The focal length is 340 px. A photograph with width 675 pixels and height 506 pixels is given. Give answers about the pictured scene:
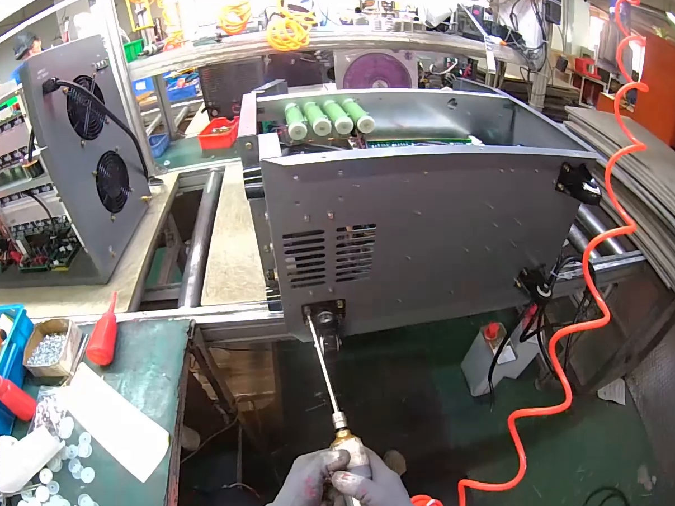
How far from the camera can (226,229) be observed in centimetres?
79.5

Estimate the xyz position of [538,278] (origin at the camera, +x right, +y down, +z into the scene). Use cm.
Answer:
(40.0, 4.5, 59.2)

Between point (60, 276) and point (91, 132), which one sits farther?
point (60, 276)

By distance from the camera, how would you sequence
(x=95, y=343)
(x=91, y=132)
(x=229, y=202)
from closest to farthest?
(x=95, y=343), (x=91, y=132), (x=229, y=202)

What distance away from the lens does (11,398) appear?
331 mm

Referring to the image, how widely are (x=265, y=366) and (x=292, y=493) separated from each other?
0.696 m

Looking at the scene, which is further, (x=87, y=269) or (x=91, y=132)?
(x=87, y=269)

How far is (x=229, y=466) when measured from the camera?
76.1cm

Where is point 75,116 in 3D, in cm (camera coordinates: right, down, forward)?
(-50.5, -28.5, 49.4)

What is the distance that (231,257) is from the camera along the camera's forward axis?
727mm

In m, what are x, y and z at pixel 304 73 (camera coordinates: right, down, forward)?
(-0.153, -0.993, 1.705)

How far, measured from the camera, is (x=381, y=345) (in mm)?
1318

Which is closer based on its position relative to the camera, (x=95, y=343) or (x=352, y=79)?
(x=95, y=343)

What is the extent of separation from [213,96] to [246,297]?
1.062m

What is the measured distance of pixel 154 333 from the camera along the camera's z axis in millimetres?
534

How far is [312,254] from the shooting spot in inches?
18.41

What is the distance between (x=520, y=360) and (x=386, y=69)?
128.1 centimetres

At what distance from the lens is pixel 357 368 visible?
129.5 cm

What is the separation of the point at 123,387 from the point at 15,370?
0.800 feet

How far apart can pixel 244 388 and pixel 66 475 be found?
2.192ft

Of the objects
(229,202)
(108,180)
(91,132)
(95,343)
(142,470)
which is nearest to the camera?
(142,470)

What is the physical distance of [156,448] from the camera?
37.3 centimetres

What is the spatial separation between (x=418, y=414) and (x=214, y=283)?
1041 millimetres
